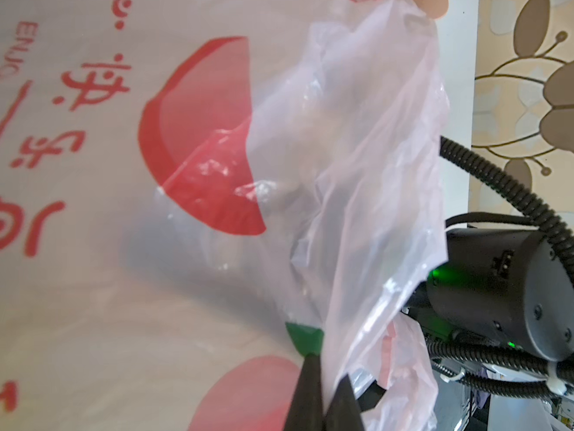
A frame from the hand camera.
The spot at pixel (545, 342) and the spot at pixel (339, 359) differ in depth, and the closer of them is the spot at pixel (339, 359).
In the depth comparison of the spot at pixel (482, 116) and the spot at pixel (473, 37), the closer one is the spot at pixel (473, 37).
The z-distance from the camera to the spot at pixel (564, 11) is 47 cm.
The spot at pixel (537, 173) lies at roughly 55 cm from the camera.
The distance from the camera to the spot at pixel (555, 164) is 52 cm.
